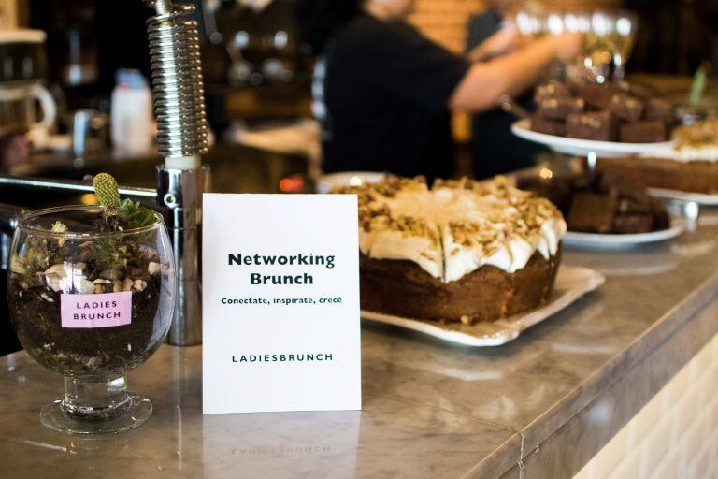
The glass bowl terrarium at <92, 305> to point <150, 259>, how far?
5.3 centimetres

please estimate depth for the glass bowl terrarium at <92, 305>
91.8 centimetres

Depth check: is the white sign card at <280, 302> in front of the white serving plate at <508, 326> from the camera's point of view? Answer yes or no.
Yes

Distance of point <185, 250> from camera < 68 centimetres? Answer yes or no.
No

